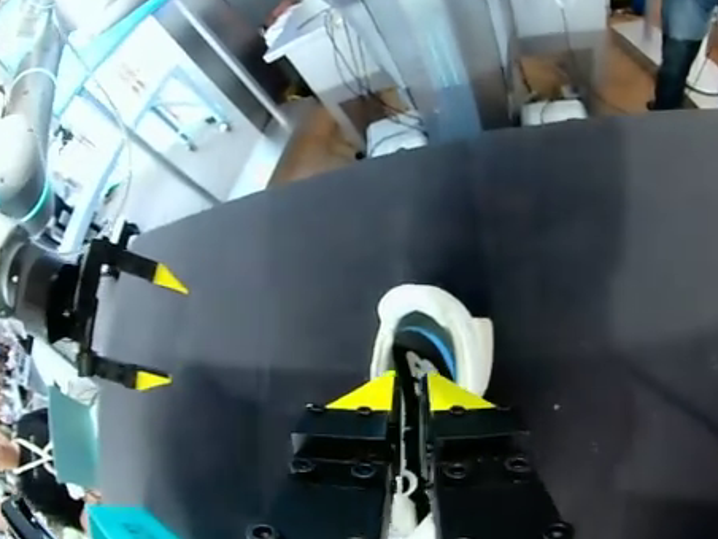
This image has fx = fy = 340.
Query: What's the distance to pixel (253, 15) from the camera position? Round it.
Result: 151 centimetres
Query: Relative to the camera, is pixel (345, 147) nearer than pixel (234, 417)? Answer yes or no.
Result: No
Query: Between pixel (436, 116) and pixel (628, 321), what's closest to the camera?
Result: Pixel (628, 321)
